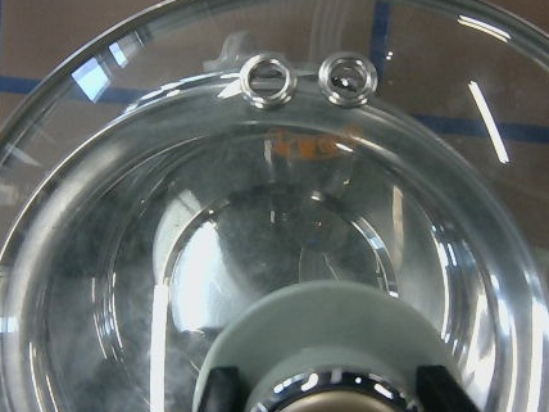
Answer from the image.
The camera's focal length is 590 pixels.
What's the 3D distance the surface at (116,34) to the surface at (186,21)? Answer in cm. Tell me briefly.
roughly 2.5 cm

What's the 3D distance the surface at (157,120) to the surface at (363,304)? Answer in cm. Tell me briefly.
roughly 10.6 cm

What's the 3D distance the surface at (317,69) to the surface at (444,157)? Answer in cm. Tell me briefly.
roughly 6.2 cm

